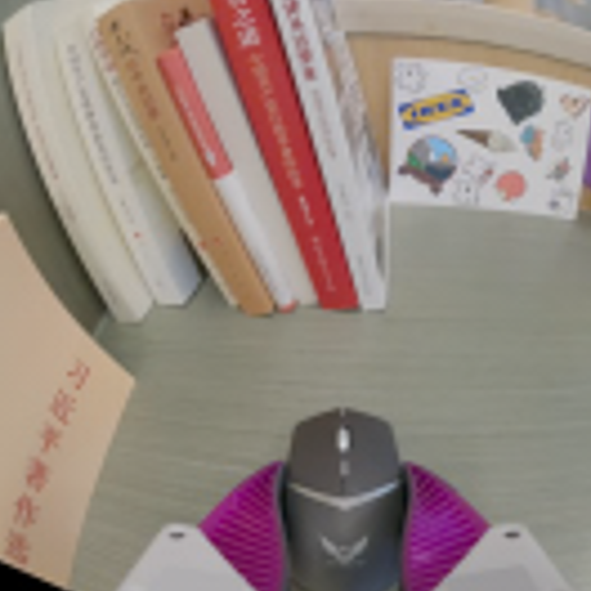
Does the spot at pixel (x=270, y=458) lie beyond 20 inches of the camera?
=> No.
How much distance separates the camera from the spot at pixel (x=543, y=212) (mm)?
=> 350 millimetres from the camera.
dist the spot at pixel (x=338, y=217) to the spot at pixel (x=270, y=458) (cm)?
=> Around 14.6 centimetres, point to point.
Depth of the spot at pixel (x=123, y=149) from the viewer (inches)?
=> That's 8.8 inches.
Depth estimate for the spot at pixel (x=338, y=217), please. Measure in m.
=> I'd estimate 0.228 metres.
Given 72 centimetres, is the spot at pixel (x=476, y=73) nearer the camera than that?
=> Yes.
